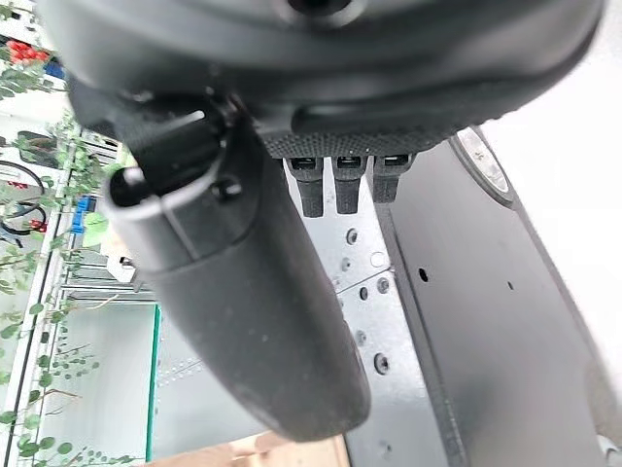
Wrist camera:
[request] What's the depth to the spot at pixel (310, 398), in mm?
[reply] 82 millimeters
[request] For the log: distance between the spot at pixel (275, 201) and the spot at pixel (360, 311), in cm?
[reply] 16.2 centimeters
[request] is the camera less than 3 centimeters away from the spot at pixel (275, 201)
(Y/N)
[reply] N
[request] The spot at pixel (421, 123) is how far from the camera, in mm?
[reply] 60 millimeters
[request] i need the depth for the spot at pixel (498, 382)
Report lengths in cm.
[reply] 24.2 centimeters
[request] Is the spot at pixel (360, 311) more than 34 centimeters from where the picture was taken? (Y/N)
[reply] N
